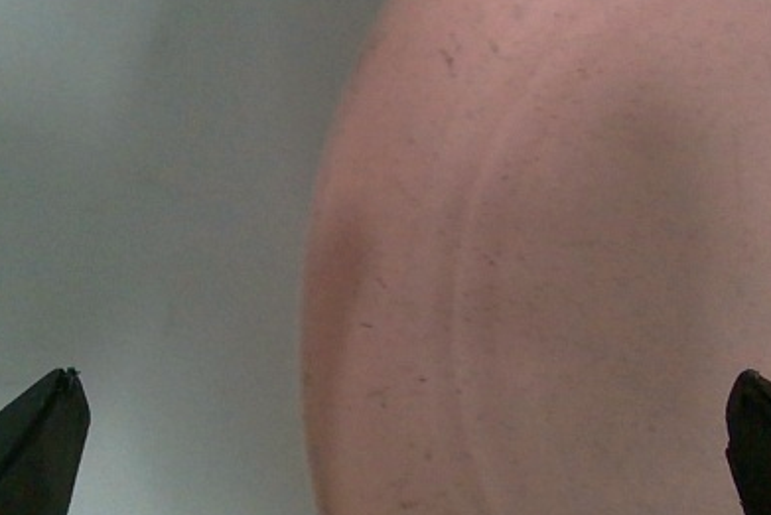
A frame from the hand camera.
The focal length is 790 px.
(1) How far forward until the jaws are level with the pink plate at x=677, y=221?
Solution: 5.6 cm
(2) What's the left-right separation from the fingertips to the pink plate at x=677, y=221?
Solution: 6.2 cm to the right
